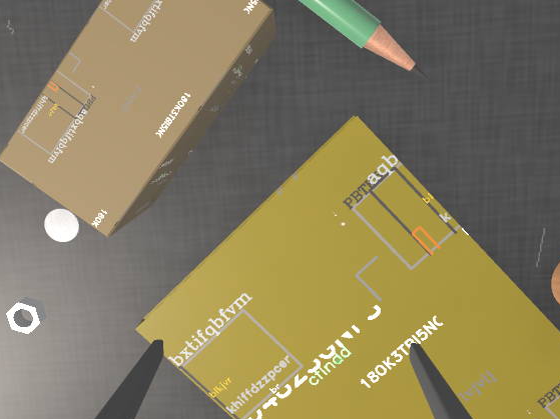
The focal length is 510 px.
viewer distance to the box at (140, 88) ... 190 mm.
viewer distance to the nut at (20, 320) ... 280 mm.
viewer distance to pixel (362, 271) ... 262 mm.
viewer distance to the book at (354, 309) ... 266 mm.
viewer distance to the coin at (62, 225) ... 271 mm.
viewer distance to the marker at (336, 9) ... 234 mm.
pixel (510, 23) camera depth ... 249 mm.
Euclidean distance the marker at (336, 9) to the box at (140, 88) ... 102 mm.
